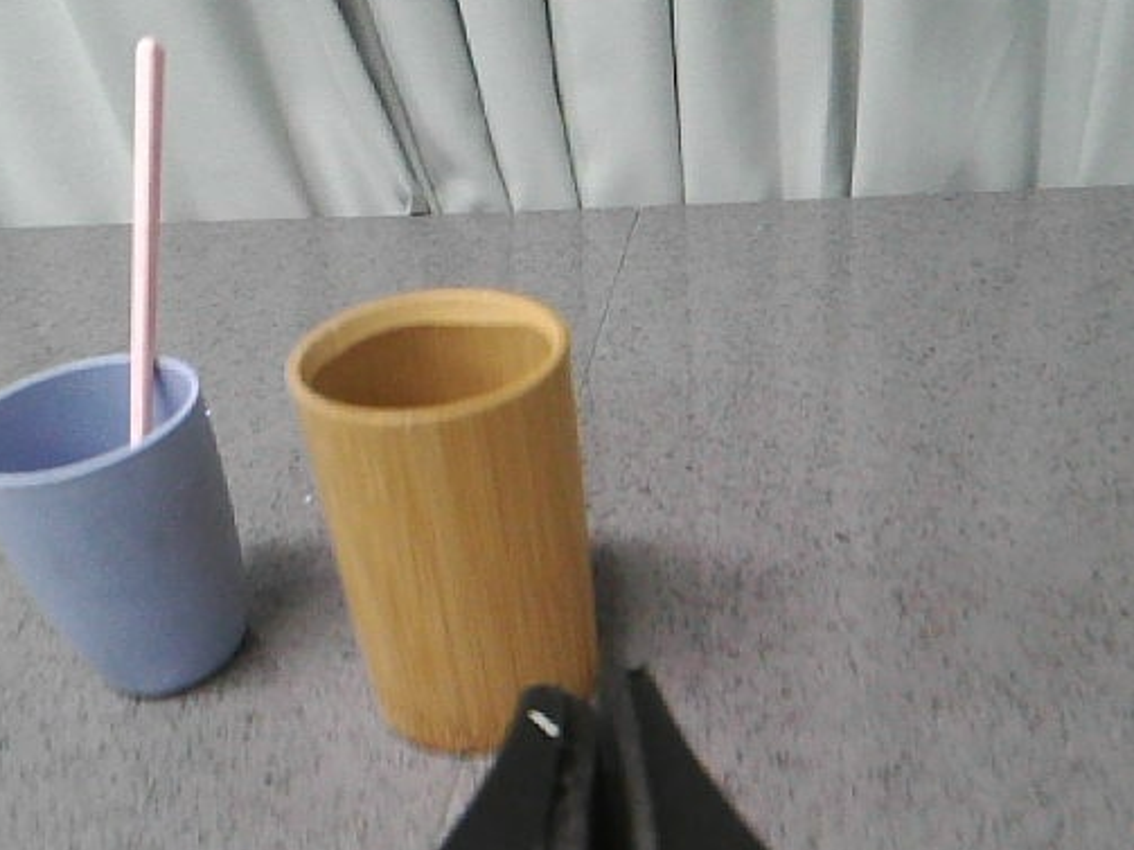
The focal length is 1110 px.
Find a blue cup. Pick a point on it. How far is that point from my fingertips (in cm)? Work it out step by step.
Where the fingertips would meet: pixel (598, 768), depth: about 11.7 cm
Blue cup: pixel (118, 533), depth: about 34.5 cm
Forward = object depth - fingertip depth = 34.5 - 11.7 = 22.8 cm
Right of the fingertips: about -14.3 cm
Down from the fingertips: about -1.0 cm
Total distance = sqrt(forward^2 + right^2 + down^2) = sqrt(22.8^2 + (-14.3)^2 + (-1.0)^2) = 26.9 cm
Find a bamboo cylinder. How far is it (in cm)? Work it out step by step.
Location: (445, 479)
Edge pixels: (337, 550), (579, 484)
Apparent span = sqrt((579 - 337)^2 + (550 - 484)^2) = 251 px
Physical span: about 7.4 cm
Distance from the camera = focal length * physical span / apparent span = 1110 * 7.4 / 251 = 32.7 cm
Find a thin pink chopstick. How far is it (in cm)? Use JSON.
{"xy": [149, 50], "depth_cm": 36.9}
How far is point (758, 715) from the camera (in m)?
0.363
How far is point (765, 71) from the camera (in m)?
0.700
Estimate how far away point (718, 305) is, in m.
0.616
